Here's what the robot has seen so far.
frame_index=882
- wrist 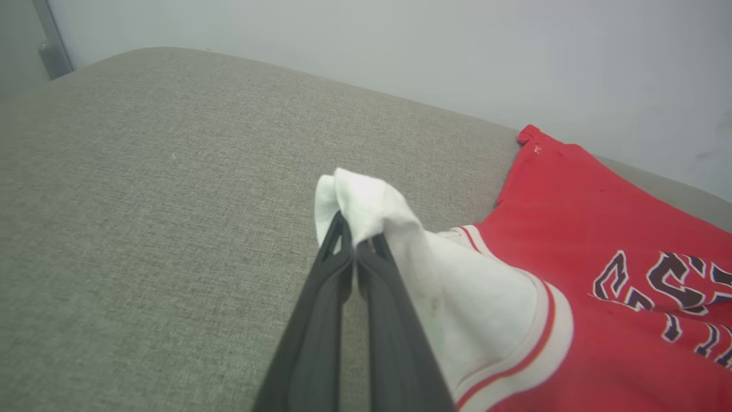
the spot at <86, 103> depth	244 millimetres
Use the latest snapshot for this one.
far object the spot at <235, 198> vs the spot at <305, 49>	the spot at <305, 49>
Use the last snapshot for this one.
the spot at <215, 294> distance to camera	148 millimetres
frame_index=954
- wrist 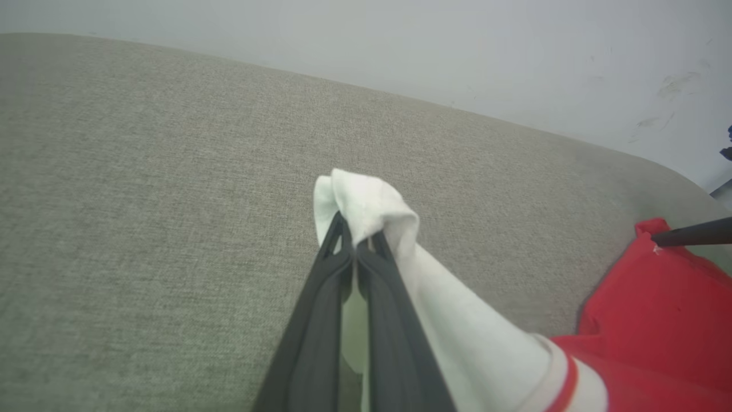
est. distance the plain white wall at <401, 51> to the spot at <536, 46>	245 millimetres
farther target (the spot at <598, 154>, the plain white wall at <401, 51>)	the plain white wall at <401, 51>
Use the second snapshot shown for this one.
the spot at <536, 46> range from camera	487 millimetres
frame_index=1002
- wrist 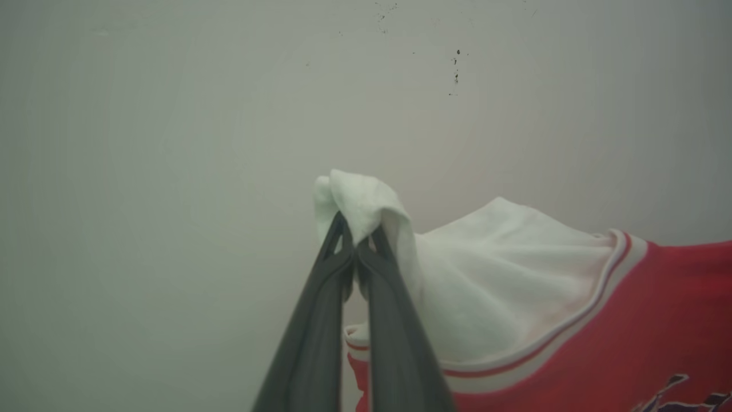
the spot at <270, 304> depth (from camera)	371 millimetres
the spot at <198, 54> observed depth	342 millimetres
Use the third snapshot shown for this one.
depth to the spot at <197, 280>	368 millimetres
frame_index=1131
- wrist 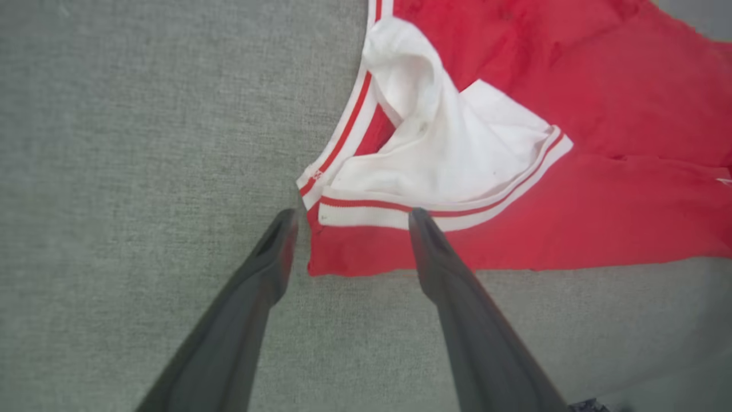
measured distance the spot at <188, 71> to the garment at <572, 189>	251 millimetres
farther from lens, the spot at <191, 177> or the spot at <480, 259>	the spot at <480, 259>
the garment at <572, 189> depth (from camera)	196 millimetres
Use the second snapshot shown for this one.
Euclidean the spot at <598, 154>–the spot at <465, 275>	352 millimetres
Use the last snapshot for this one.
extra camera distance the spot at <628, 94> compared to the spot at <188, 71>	82 millimetres
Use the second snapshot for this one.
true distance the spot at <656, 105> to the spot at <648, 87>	67 millimetres
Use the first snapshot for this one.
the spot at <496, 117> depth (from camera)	590 millimetres
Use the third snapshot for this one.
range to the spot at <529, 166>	354 millimetres
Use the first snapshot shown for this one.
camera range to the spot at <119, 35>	561 millimetres
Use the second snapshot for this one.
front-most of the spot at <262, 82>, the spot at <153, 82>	the spot at <153, 82>
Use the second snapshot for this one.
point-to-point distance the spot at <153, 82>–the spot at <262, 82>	95 millimetres
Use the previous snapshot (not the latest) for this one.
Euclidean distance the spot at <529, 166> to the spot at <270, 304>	383 millimetres
